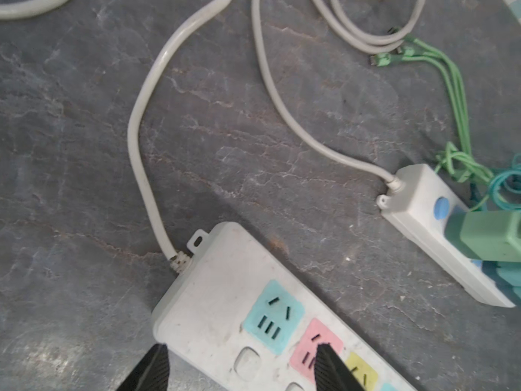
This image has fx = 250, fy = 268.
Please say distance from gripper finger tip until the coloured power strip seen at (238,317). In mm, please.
61 mm
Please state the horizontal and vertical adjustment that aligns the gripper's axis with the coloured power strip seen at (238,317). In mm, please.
right 1 mm, down 33 mm
